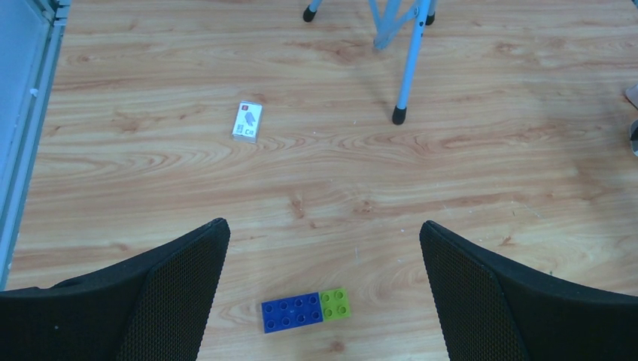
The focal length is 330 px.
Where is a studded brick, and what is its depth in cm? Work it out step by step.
Position in the image: (306, 310)
Edge pixels: (262, 318), (321, 306)
Size in pixels = √((321 − 262)² + (318 − 306)²) = 60 px
True size ≈ 6.3 cm
Distance from the camera = focal length × true size ÷ size in pixels = 330 × 6.3 ÷ 60 = 34.6 cm
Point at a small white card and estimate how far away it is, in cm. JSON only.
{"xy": [247, 121], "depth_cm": 44.9}
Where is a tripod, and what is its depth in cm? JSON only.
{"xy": [407, 75], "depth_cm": 43.9}
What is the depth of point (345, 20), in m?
0.576
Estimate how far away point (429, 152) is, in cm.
47.9
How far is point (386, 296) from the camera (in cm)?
38.7
